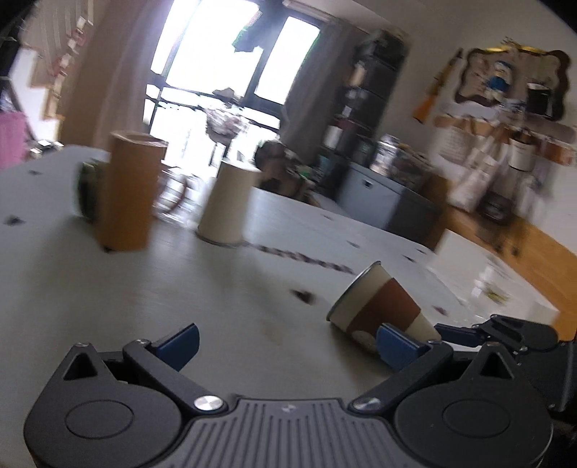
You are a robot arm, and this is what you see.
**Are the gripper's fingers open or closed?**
Open.

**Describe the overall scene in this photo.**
A grey tabletop with dark marks on it holds a few upright objects, including a brown one and a cream one, and a tilted brown and cream one nearer the camera. A bright window with curtains is behind it, and a cluttered wall with hanging items is on the right. Two dark gripper fingers reach in from the bottom edge.

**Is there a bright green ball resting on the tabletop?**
No, there isn't.

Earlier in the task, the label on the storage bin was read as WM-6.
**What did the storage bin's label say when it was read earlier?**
WM-6

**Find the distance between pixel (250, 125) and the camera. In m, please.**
Its depth is about 2.270 m.

